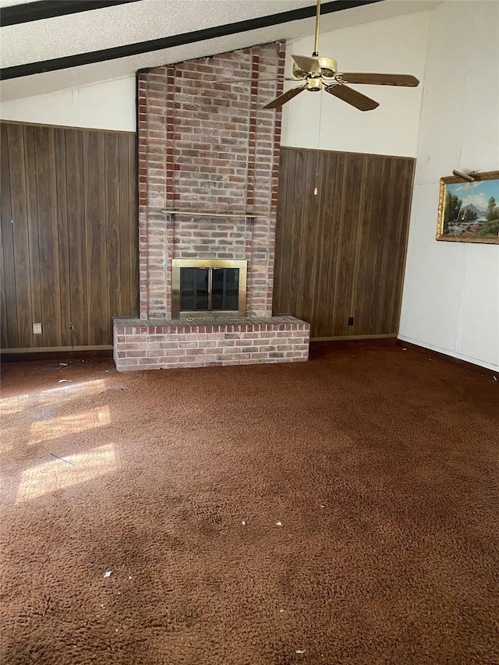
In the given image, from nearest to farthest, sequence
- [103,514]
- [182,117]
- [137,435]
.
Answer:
[103,514]
[137,435]
[182,117]

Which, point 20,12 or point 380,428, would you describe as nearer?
point 20,12

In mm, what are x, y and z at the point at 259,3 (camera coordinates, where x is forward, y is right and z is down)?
(3668, 74, -2503)

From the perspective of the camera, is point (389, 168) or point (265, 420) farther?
point (389, 168)

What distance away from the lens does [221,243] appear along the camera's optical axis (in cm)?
518

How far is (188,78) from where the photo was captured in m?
4.76

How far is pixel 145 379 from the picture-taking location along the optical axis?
14.4 ft

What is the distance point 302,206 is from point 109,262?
2288 mm

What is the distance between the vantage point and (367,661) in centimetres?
159

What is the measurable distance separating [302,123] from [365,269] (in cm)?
190

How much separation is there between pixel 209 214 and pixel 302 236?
50.4 inches

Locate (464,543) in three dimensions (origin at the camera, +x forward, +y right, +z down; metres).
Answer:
(2.22, 0.99, 0.97)

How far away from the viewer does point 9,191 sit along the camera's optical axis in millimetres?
4656

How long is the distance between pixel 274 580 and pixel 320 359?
3478 mm

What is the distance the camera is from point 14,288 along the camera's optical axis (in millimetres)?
4832

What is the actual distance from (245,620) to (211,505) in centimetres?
75

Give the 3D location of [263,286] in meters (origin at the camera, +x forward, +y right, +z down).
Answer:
(5.41, 0.15, -0.52)

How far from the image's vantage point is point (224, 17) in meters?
3.75

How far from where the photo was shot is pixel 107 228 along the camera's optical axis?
5.00 metres

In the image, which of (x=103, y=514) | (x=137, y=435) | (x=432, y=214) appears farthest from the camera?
(x=432, y=214)

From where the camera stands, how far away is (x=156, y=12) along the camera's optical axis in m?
3.18

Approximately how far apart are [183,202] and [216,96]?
1107mm

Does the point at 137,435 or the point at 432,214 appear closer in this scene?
the point at 137,435
